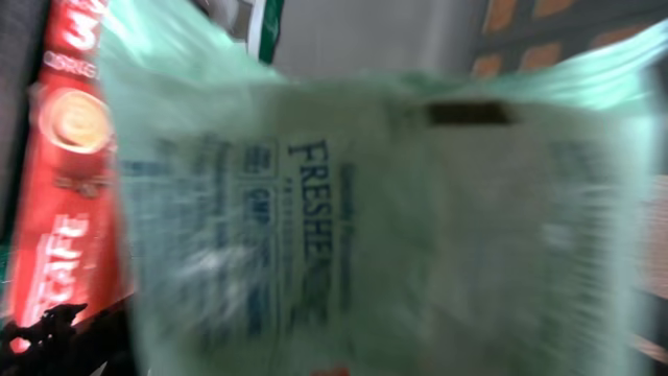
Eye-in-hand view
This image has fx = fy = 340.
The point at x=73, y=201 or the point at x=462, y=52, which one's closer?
The point at x=73, y=201.
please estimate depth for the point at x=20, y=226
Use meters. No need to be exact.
0.09 m.
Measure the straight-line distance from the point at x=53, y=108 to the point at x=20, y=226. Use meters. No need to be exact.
0.04 m.
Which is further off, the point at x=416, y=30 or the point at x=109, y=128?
The point at x=416, y=30.
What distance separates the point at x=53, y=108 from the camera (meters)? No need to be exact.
0.09 m.
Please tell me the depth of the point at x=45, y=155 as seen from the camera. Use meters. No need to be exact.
0.09 m.
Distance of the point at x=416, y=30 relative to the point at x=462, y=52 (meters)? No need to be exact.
0.02 m.
